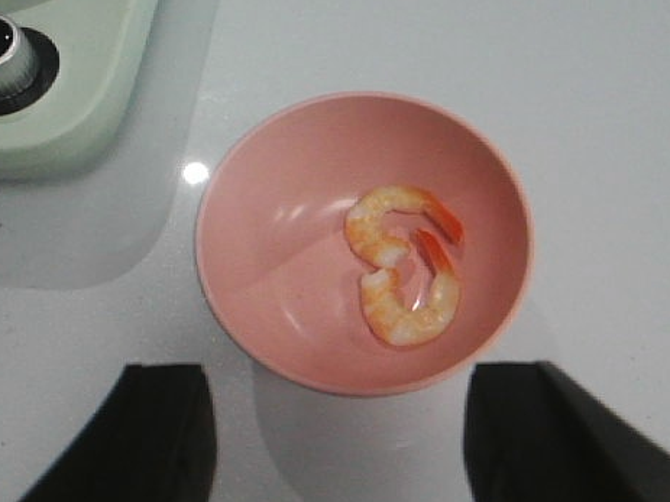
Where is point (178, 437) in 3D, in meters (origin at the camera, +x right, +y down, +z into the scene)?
(-0.019, 0.023, 0.089)

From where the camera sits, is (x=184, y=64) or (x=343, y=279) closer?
(x=343, y=279)

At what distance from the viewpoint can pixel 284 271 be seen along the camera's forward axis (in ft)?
1.086

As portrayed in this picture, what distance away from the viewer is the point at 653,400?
31.3 centimetres

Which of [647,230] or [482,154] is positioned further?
[647,230]

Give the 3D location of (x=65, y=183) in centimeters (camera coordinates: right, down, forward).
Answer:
(-13.9, -3.5, 36.5)

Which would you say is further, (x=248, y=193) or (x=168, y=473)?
(x=248, y=193)

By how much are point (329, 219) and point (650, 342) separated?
15.5 centimetres

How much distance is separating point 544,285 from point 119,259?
0.669 ft

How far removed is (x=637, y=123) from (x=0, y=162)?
0.312 meters

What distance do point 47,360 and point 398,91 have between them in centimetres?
22.3

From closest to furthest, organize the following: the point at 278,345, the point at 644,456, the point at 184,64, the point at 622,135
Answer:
1. the point at 644,456
2. the point at 278,345
3. the point at 622,135
4. the point at 184,64

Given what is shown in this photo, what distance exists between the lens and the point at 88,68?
32.1 cm

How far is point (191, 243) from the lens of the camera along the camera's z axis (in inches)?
13.82

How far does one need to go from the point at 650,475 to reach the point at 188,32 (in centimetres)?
37.7

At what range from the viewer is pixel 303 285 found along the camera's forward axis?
0.331 m

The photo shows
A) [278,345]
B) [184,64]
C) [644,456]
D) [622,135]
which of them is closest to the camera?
[644,456]

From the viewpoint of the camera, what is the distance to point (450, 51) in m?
0.397

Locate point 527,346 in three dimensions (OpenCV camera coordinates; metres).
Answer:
(0.086, 0.043, 0.325)

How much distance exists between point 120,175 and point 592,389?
0.249 m

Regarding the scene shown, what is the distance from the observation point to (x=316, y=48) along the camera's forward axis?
0.399 meters

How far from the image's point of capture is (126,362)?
32.7 cm

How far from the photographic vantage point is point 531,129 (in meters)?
0.374
